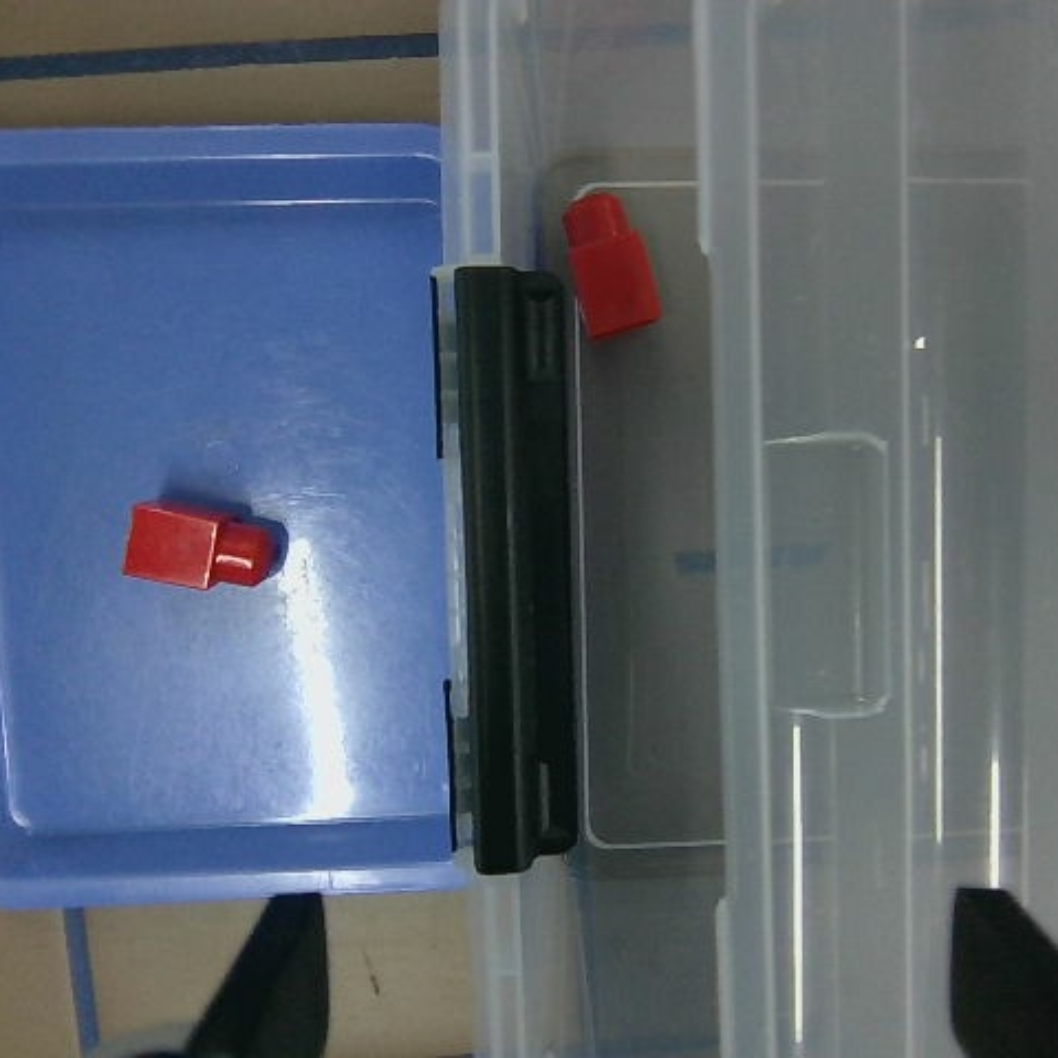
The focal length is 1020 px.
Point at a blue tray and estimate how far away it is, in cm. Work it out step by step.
Pixel: (122, 318)
Edges: (152, 131), (169, 898)
Span in the image = √((169 - 152)² + (898 - 131)²) = 767 px
True span ≈ 33.2 cm
Depth = focal length · true span / span in the image = 1020 · 33.2 / 767 = 44.2 cm
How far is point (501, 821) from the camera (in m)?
0.304
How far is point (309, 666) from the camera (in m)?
0.472
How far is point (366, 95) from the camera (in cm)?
45.0
